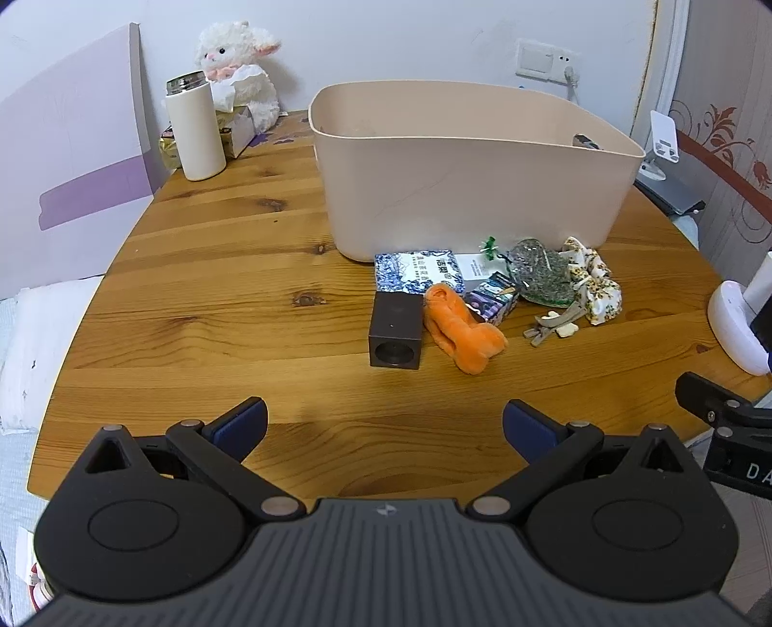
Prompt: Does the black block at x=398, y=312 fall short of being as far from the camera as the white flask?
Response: yes

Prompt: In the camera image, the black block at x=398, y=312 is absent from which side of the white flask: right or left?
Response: left

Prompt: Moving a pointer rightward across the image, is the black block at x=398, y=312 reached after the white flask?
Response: yes

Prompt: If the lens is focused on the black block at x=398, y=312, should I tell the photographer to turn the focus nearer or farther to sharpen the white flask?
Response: farther

